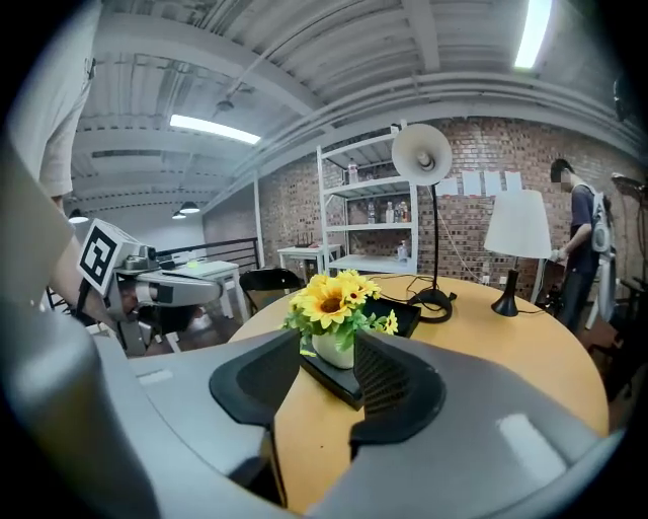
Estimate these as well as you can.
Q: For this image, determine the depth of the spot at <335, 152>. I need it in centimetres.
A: The camera is 146.2 cm from the spot at <335, 152>.
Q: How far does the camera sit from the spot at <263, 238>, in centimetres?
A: 338.8 cm.
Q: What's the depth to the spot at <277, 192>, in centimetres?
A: That's 289.7 cm.
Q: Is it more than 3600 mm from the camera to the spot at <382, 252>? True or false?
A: False
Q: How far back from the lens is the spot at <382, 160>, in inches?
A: About 67.6 in from the camera.
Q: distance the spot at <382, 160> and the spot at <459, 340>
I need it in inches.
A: 81.3 in
